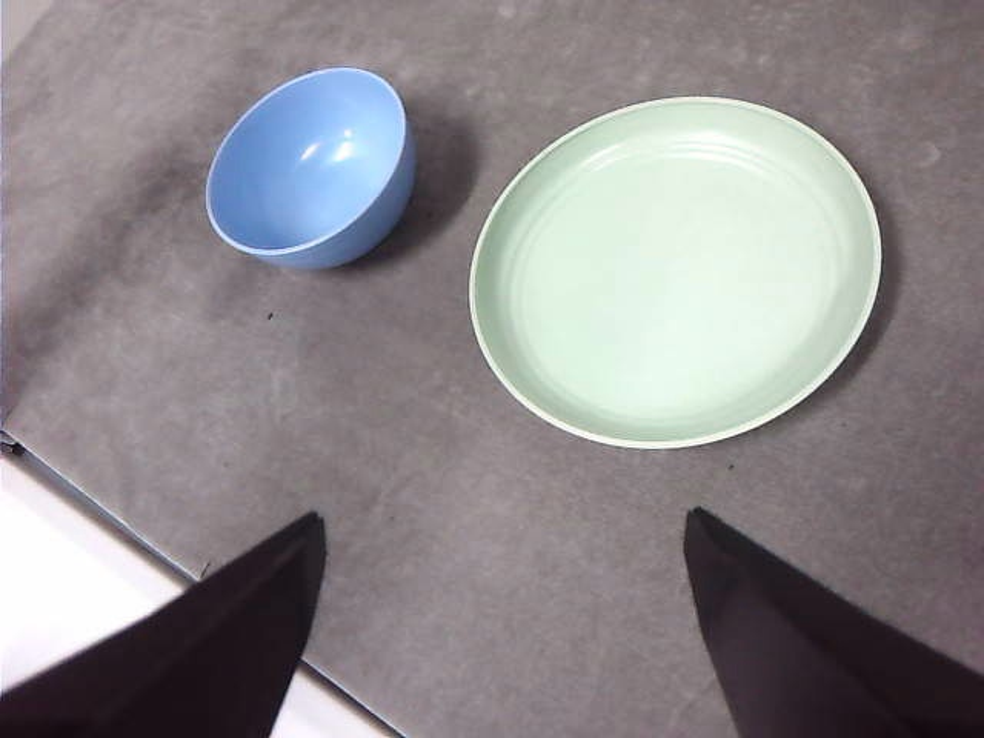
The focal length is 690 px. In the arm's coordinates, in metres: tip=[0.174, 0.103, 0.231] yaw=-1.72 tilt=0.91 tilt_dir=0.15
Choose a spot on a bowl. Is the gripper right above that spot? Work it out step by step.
Bowl: at (311, 165)
Going straight down, the gripper lands at: (677, 652)
Gap right in the image ≈ -0.206 m
Gap up in the image ≈ 0.309 m
Image right, in the arm's axes = (cos(yaw), sin(yaw)) = (cos(-1.72), sin(-1.72)) = (-0.149, -0.989)
Image up, in the arm's axes = (-sin(yaw), cos(yaw)) = (0.989, -0.149)
Move = gap right × image right + gap up × image up = -0.206 × (-0.149, -0.989) + 0.309 × (0.989, -0.149) = (0.336, 0.158) m
Goal = tip + move = (0.174, 0.103) + (0.336, 0.158) = (0.510, 0.261) m
Length of the move = √(0.336² + 0.158²) = 0.371 m
Lined up (within 0.02 m)? 0.371 ≥ 0.02, so no
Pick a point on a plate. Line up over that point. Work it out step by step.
Plate: at (675, 269)
Going straight down, the gripper lands at: (677, 652)
Gap right in the image ≈ 0.022 m
Gap up in the image ≈ 0.185 m
Image right, in the arm's axes = (cos(yaw), sin(yaw)) = (cos(-1.72), sin(-1.72)) = (-0.149, -0.989)
Image up, in the arm's axes = (-sin(yaw), cos(yaw)) = (0.989, -0.149)
Move = gap right × image right + gap up × image up = 0.022 × (-0.149, -0.989) + 0.185 × (0.989, -0.149) = (0.180, -0.049) m
Goal = tip + move = (0.174, 0.103) + (0.180, -0.049) = (0.354, 0.054) m
Length of the move = √(0.180² + (-0.049)²) = 0.187 m
Already lined up (within 0.02 m)? 0.187 ≥ 0.02, so no
